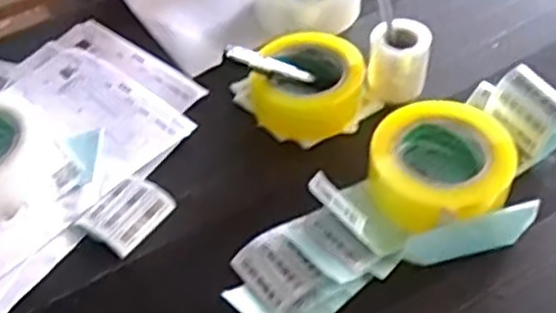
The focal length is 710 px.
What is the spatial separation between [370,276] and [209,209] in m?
0.162

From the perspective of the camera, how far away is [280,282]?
609mm

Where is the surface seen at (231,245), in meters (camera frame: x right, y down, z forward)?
(-0.043, 0.080, 0.645)

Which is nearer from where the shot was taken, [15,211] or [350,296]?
[350,296]

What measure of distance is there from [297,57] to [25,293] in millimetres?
355

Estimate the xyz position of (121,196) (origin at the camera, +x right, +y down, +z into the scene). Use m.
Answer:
(-0.151, 0.039, 0.678)

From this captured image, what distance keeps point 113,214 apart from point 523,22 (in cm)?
52.0

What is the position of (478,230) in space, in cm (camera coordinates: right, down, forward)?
(17.2, 6.4, 63.0)

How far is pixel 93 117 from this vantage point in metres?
0.759

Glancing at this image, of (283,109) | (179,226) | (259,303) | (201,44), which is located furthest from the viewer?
(201,44)

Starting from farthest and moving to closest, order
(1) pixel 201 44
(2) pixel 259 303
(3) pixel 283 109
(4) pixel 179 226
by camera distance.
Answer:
(1) pixel 201 44 → (3) pixel 283 109 → (4) pixel 179 226 → (2) pixel 259 303

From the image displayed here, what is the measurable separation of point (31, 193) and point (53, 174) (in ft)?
0.094

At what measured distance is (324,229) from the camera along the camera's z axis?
648 millimetres

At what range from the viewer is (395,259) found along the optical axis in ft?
2.058

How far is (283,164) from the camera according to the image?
0.706m

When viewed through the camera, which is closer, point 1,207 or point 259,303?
point 259,303

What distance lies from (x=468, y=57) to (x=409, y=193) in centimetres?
25.9

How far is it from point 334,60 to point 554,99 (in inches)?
8.51

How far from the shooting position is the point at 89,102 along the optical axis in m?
0.770

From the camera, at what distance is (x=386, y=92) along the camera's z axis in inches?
29.26

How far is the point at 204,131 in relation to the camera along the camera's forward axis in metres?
0.739

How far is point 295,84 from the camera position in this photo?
0.760 metres

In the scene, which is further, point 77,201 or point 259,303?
point 77,201
